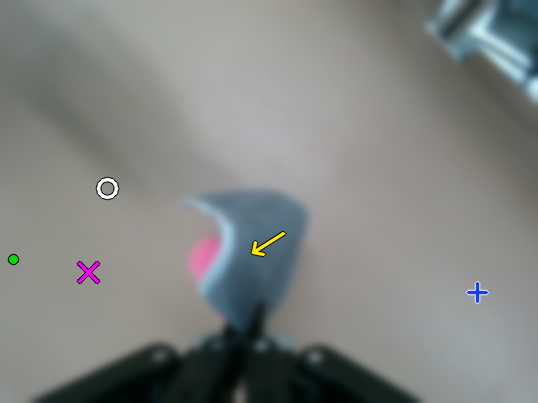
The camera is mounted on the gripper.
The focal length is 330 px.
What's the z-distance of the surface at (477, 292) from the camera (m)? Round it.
0.49
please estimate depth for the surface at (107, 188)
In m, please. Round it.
0.49
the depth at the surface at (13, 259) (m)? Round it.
0.48
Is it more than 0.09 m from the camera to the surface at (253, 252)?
Yes
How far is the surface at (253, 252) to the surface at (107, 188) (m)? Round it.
0.38
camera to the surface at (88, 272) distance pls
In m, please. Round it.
0.48
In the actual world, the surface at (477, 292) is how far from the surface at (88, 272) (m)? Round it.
0.59
